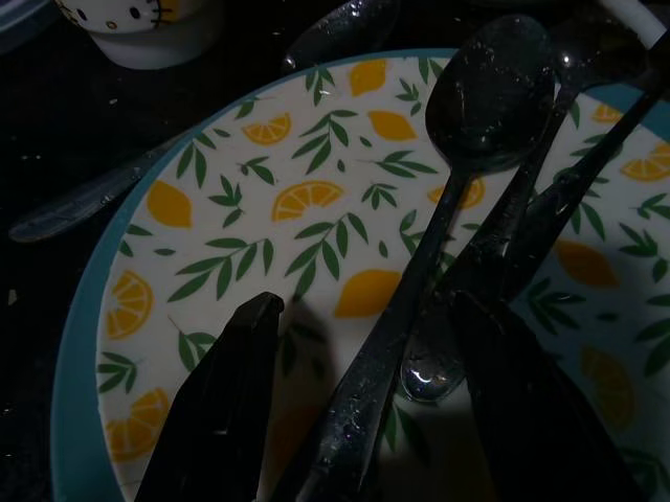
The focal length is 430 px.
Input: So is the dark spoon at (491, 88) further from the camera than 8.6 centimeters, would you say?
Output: yes
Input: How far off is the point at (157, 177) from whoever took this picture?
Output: 14.4 centimeters
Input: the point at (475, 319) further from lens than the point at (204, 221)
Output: no
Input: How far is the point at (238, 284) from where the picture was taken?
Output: 12.8 centimeters
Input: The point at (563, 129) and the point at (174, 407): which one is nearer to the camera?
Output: the point at (174, 407)
